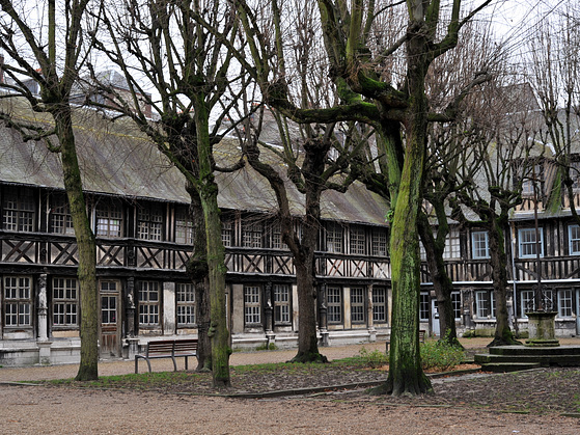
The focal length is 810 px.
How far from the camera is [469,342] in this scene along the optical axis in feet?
101

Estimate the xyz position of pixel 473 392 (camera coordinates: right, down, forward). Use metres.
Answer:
(2.61, 2.49, 11.48)

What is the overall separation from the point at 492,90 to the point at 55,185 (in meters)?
12.3

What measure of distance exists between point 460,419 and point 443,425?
44 centimetres

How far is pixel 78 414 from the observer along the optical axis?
9.62 meters

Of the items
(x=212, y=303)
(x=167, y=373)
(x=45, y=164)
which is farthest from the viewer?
(x=45, y=164)

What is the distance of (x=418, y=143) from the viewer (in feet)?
36.6

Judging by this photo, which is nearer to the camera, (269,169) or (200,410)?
(200,410)

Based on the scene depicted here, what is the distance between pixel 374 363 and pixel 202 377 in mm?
4522

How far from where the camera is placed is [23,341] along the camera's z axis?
2268cm

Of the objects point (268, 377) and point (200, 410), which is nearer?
point (200, 410)

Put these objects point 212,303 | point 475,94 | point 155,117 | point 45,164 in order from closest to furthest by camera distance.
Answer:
point 212,303
point 475,94
point 45,164
point 155,117

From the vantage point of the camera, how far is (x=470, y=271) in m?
35.5

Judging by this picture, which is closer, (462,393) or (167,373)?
(462,393)

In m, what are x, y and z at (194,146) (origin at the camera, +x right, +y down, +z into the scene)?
(-1.83, -1.35, 15.48)

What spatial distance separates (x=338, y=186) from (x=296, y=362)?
4.20 metres

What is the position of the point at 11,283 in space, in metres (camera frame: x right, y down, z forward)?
(-7.79, 1.86, 22.66)

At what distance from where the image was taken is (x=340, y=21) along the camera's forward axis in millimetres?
11732

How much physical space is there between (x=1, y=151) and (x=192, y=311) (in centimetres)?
844

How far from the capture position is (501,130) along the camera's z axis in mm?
22901

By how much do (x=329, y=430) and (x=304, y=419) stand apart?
2.87 ft

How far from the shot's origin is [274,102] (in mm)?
11632

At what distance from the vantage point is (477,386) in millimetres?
12453
